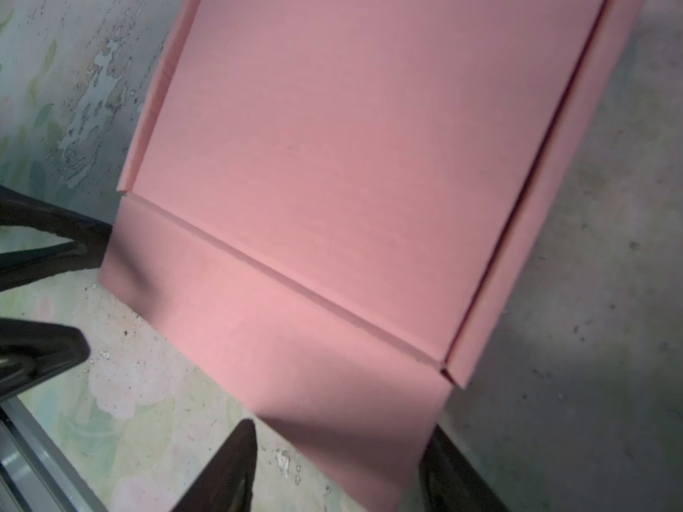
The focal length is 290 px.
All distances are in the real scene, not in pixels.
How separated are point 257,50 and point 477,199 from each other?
3.69 inches

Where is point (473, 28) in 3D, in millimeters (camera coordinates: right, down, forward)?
(36, -58, 82)

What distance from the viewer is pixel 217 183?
0.353 feet

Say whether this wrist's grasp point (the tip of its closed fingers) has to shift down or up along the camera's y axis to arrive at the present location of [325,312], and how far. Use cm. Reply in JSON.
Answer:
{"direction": "up", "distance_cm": 3.8}

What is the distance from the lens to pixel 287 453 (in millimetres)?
127

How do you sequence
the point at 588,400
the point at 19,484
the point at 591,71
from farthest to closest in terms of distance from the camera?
the point at 19,484, the point at 588,400, the point at 591,71

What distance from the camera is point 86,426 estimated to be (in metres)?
0.18

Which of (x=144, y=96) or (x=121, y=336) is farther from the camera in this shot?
(x=144, y=96)

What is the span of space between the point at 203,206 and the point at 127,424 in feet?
0.48

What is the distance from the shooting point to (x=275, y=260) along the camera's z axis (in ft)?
0.31

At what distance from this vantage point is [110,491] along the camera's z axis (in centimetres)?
16.2

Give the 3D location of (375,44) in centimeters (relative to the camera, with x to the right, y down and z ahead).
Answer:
(1.0, -6.1, 9.2)

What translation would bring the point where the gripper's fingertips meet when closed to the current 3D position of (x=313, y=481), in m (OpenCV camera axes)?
(-0.008, 0.037, 0.029)

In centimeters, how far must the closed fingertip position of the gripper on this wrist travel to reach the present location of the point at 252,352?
3.5

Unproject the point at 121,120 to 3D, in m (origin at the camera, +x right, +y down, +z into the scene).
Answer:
(-0.157, -0.090, 0.204)

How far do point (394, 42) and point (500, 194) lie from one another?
0.05 meters

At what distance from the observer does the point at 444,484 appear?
69 mm

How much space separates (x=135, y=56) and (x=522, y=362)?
0.950 ft

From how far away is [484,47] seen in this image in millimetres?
80

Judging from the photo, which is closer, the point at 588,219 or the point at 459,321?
the point at 459,321

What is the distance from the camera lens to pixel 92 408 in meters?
0.18

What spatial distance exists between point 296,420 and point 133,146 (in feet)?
0.41

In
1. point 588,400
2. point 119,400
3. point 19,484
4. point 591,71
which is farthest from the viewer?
point 19,484

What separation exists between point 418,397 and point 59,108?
1.104ft

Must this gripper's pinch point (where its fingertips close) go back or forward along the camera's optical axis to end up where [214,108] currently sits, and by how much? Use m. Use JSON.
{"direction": "forward", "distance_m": 0.022}

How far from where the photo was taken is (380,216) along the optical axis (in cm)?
8.3

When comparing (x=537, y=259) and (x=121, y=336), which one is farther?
(x=121, y=336)
